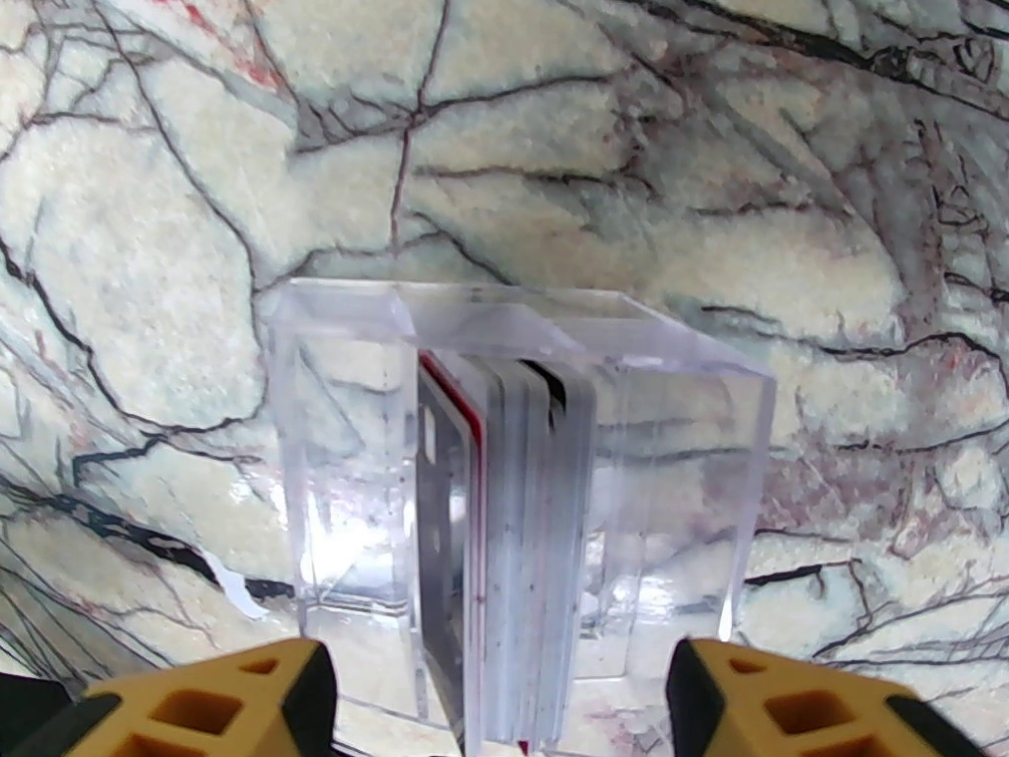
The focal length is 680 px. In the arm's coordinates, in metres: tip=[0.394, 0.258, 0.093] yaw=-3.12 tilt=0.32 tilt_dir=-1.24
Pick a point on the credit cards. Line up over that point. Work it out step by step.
Credit cards: at (531, 532)
Spot straight below the gripper: (533, 551)
Gap right in the image ≈ 0.000 m
Gap up in the image ≈ 0.003 m
Image right, in the arm's axes = (cos(yaw), sin(yaw)) = (cos(-3.12), sin(-3.12)) = (-1.000, -0.022)
Image up, in the arm's axes = (-sin(yaw), cos(yaw)) = (0.022, -1.000)
Move = gap right * image right + gap up * image up = 0.000 * (-1.000, -0.022) + 0.003 * (0.022, -1.000) = (0.000, -0.003) m
Target = tip + move = (0.394, 0.258) + (0.000, -0.003) = (0.394, 0.255) m
Distance to move = sqrt(0.000^2 + (-0.003)^2) = 0.003 m
Lined up before moving (within 0.02 m)? 0.003 < 0.02, so yes
